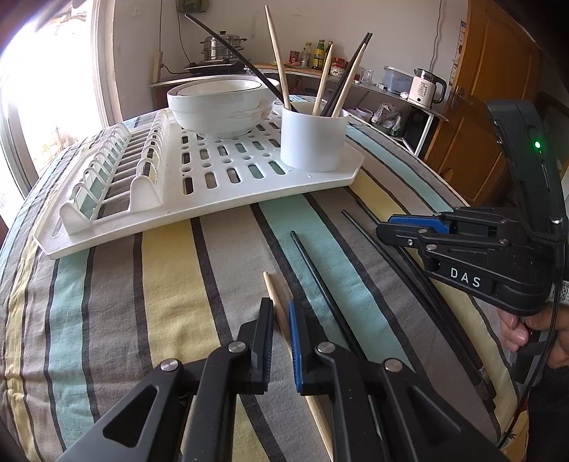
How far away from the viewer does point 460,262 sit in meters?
0.085

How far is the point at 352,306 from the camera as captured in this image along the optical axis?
0.136 metres

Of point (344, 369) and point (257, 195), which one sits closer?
point (344, 369)

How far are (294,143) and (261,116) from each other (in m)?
0.094

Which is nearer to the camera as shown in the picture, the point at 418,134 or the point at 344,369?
the point at 344,369

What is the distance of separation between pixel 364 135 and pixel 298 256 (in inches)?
12.39

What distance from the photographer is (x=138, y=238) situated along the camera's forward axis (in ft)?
0.502

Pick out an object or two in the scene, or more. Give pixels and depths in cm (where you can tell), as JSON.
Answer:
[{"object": "bench", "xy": [171, 284], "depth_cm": 13.3}, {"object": "wooden chopstick", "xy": [275, 295]}]

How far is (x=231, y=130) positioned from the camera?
0.244 meters

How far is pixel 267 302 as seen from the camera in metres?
0.116

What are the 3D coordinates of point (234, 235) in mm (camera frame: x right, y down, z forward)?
(-36, -10, 165)

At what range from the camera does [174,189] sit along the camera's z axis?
18.4cm

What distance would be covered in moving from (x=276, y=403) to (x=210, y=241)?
120mm

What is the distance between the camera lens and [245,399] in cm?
9.5

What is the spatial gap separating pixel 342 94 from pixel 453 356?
0.270 metres

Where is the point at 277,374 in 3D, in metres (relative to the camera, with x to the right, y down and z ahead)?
(-0.002, 0.069, 0.106)

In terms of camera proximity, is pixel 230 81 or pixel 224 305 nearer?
pixel 224 305

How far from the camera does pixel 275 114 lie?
336 millimetres
